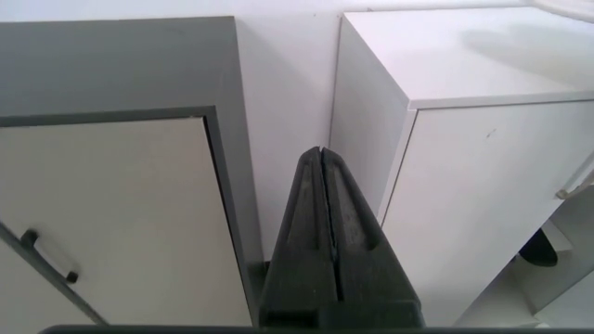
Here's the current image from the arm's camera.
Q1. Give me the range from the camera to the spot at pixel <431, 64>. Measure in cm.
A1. 35.6 centimetres

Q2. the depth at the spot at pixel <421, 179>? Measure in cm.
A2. 37.7 centimetres

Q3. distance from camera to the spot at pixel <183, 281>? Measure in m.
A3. 0.519 metres

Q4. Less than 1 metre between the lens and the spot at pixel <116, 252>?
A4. Yep

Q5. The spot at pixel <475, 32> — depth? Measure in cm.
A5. 42.7 centimetres

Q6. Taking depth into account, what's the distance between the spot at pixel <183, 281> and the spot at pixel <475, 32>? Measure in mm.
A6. 600 millimetres

